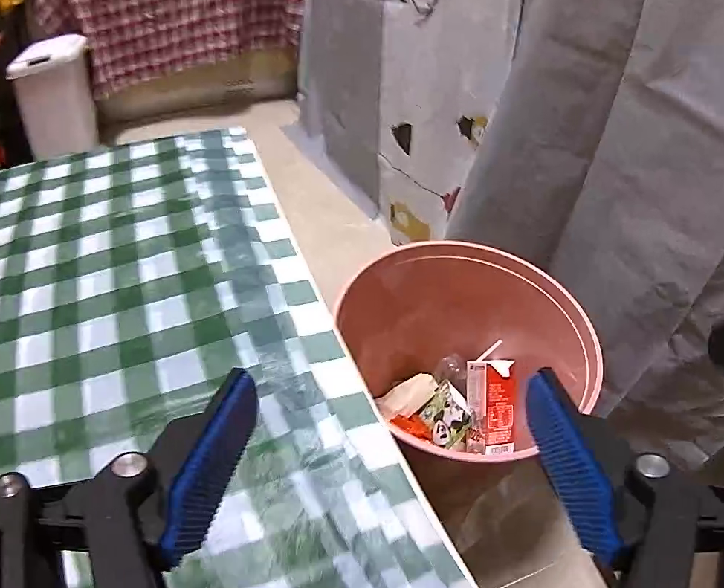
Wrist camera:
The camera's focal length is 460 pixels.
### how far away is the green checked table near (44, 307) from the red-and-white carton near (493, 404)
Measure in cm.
46.4 centimeters

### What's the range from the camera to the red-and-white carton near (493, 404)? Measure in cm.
48.7 centimeters

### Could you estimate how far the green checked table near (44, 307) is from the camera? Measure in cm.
32.9 centimeters

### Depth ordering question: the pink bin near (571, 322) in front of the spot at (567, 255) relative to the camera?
Yep

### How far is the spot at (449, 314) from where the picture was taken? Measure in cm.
53.1 centimeters

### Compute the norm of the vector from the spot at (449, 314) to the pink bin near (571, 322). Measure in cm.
15.0 centimeters

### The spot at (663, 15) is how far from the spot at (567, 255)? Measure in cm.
29.9 centimeters

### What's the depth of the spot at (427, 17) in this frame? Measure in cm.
59.7 centimeters

